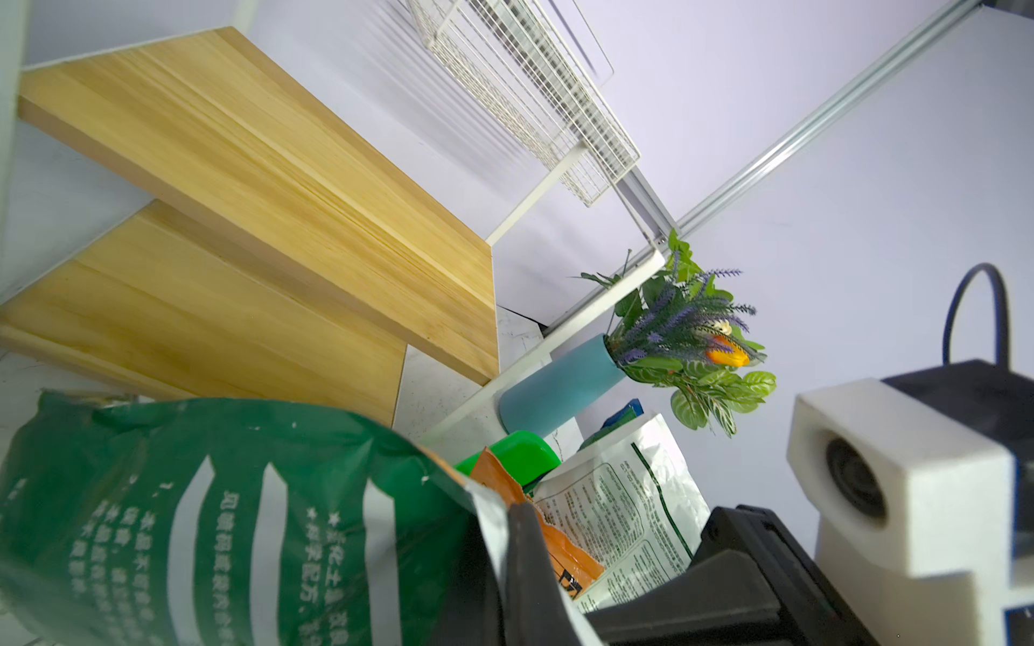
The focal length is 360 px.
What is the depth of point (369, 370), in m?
0.43
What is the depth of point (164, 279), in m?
0.32
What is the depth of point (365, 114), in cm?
46.0
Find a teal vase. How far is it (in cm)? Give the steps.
Pixel: (554, 393)
Endpoints: (504, 428), (610, 356)
Apparent size = sqrt((610 - 504)^2 + (428 - 356)^2) = 128 px
Actual size ≈ 21.1 cm
Depth = focal length * actual size / apparent size = 360 * 21.1 / 128 = 59.3 cm
